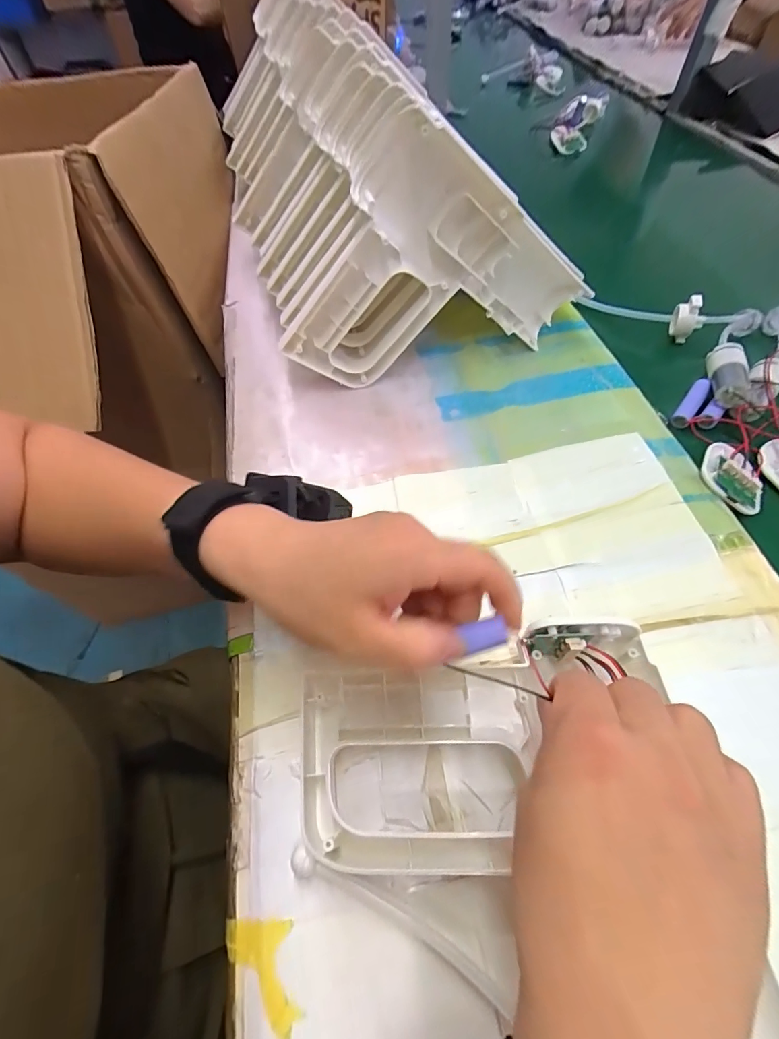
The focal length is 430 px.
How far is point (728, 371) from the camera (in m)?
0.348
